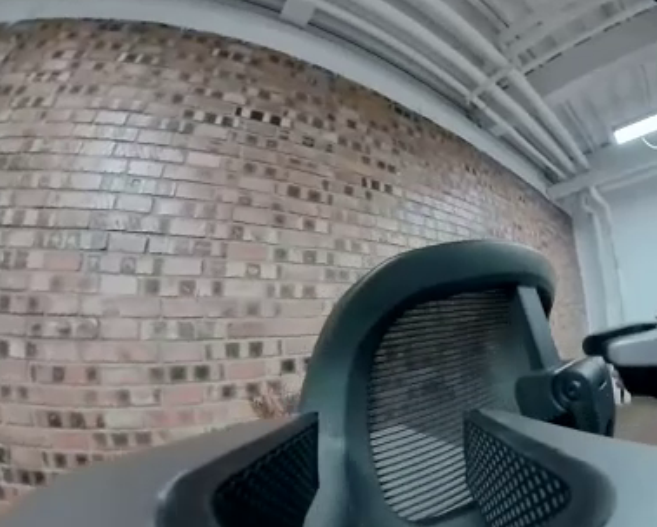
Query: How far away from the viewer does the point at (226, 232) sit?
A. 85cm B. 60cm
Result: A
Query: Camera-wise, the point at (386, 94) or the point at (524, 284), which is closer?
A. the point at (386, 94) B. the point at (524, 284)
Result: B
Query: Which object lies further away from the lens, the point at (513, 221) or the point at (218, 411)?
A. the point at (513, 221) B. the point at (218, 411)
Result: A
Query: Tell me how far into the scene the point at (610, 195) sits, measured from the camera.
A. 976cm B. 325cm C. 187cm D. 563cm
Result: C
